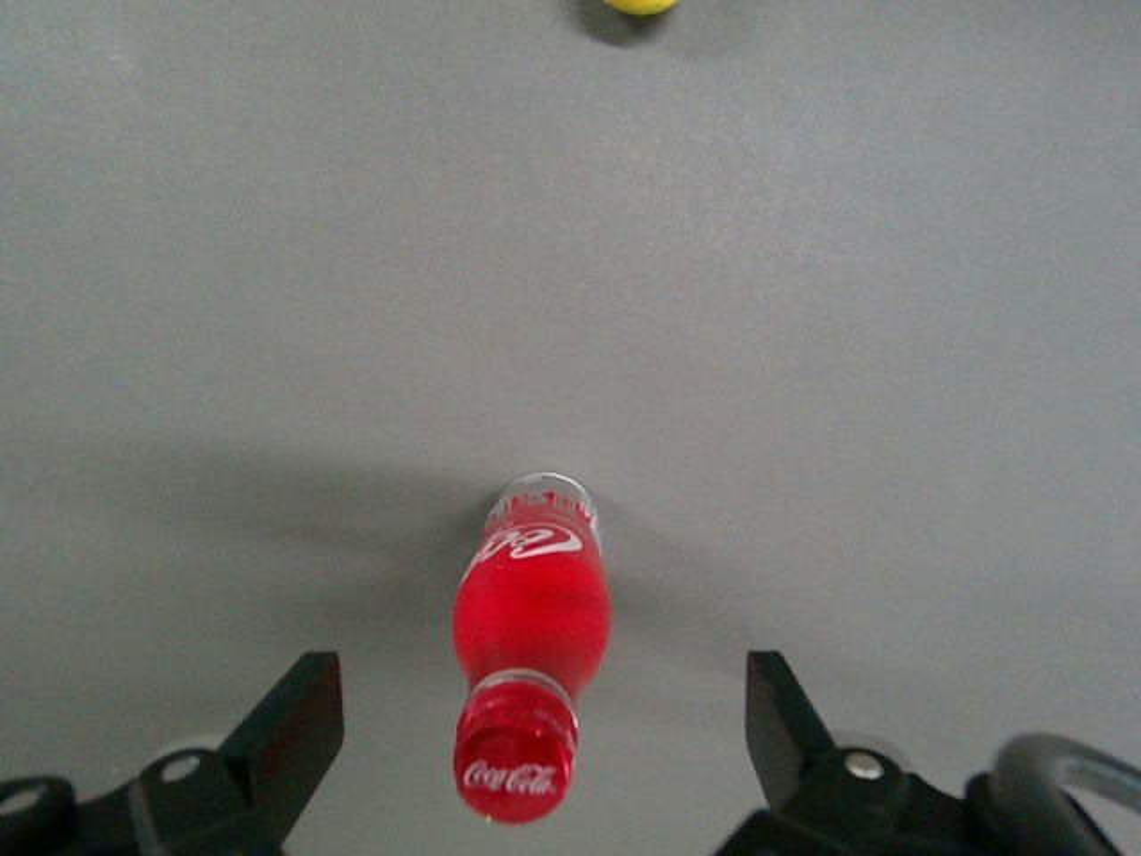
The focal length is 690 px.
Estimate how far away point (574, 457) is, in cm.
32.0
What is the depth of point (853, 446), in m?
0.326
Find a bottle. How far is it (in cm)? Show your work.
Location: (532, 601)
Edges: (455, 648), (605, 648)
Apparent size = 605 - 455 = 150 px
Actual size ≈ 4.2 cm
Distance = focal length * actual size / apparent size = 690 * 4.2 / 150 = 19.3 cm
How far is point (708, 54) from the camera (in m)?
0.295
